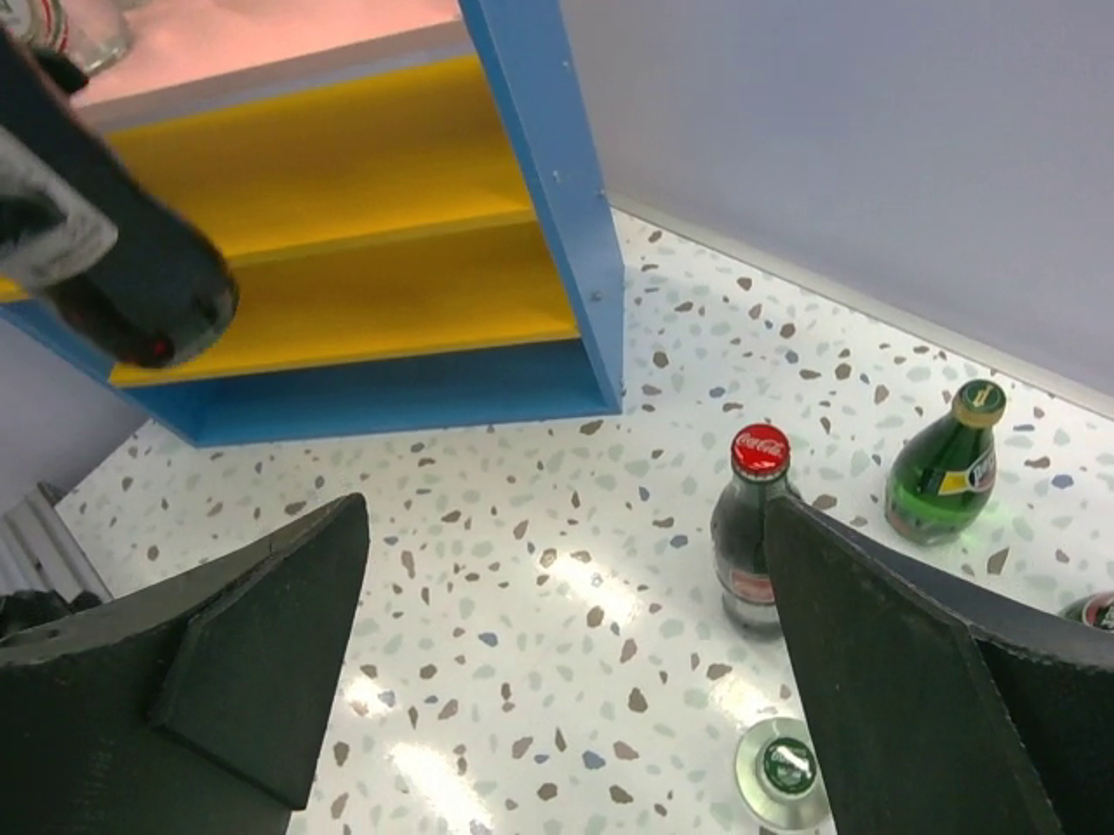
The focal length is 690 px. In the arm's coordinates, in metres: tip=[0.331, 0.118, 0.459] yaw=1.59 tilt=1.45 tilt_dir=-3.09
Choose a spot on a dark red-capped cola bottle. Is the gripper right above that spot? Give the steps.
Dark red-capped cola bottle: pixel (759, 447)
Going straight down, the gripper lands at: (709, 764)
Offset right in the picture ≈ 0.054 m
Offset up in the picture ≈ 0.102 m
Picture right, in the arm's axes = (cos(yaw), sin(yaw)) = (cos(1.59), sin(1.59)) = (-0.019, 1.000)
Picture up, in the arm's axes = (-sin(yaw), cos(yaw)) = (-1.000, -0.019)
Move = offset right × picture right + offset up × picture up = 0.054 × (-0.019, 1.000) + 0.102 × (-1.000, -0.019) = (-0.103, 0.052) m
Goal = tip + move = (0.331, 0.118) + (-0.103, 0.052) = (0.228, 0.170) m
Length of the move = √((-0.103)² + 0.052²) = 0.115 m
Lined up (within 0.02 m)? 0.115 ≥ 0.02, so no
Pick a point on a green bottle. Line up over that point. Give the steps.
Green bottle: pixel (942, 477)
Going straight down, the gripper lands at: (709, 764)
Offset right in the picture ≈ 0.183 m
Offset up in the picture ≈ 0.159 m
Picture right, in the arm's axes = (cos(yaw), sin(yaw)) = (cos(1.59), sin(1.59)) = (-0.019, 1.000)
Picture up, in the arm's axes = (-sin(yaw), cos(yaw)) = (-1.000, -0.019)
Move = offset right × picture right + offset up × picture up = 0.183 × (-0.019, 1.000) + 0.159 × (-1.000, -0.019) = (-0.162, 0.180) m
Goal = tip + move = (0.331, 0.118) + (-0.162, 0.180) = (0.169, 0.298) m
Length of the move = √((-0.162)² + 0.180²) = 0.242 m
Lined up before moving (within 0.02 m)? 0.242 ≥ 0.02, so no
